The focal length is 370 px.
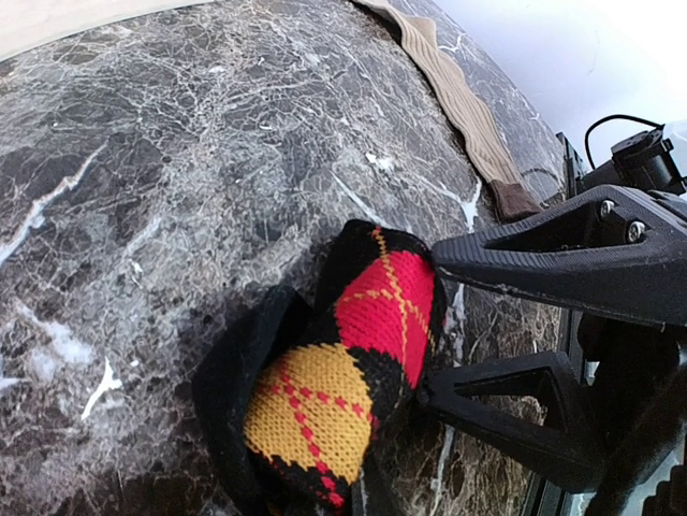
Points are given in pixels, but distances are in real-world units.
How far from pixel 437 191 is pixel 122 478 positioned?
19.9 cm

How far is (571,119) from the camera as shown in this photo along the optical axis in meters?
0.528

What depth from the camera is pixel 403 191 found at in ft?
0.610

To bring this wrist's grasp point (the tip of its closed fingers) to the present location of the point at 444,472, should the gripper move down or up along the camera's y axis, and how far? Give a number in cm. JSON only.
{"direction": "down", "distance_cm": 3.2}

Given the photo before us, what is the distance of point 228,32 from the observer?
6.61 inches

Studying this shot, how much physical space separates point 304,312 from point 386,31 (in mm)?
284

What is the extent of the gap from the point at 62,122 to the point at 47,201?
34 millimetres

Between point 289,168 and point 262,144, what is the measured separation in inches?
0.60

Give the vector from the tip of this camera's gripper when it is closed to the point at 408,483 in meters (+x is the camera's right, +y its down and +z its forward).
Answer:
(0.025, 0.029, 0.025)

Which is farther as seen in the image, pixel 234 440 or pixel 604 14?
pixel 604 14

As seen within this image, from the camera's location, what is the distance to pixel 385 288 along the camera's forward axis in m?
0.099

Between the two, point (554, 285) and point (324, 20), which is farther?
point (324, 20)

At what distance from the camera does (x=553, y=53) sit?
1.560ft

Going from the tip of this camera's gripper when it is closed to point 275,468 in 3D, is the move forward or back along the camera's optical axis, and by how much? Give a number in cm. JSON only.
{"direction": "back", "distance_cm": 2.6}

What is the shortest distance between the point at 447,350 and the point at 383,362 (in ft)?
0.267

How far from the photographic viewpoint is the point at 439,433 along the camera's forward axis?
13.4cm

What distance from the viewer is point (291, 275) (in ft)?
0.422

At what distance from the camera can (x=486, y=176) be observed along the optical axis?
0.242 metres

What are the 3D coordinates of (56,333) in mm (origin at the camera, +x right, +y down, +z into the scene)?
(-75, 20, 79)

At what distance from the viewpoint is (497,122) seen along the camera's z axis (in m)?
0.334

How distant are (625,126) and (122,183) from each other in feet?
2.310

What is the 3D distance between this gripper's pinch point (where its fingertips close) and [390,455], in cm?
3.6

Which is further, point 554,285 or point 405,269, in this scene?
point 405,269

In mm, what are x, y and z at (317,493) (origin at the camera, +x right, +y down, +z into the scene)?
(-3, 47, 64)

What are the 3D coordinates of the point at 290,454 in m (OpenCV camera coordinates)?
(-0.009, 0.040, 0.068)

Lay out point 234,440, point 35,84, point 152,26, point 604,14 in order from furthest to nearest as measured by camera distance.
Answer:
point 604,14 → point 152,26 → point 35,84 → point 234,440

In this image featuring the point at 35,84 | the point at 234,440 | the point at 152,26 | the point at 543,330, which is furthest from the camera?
the point at 543,330
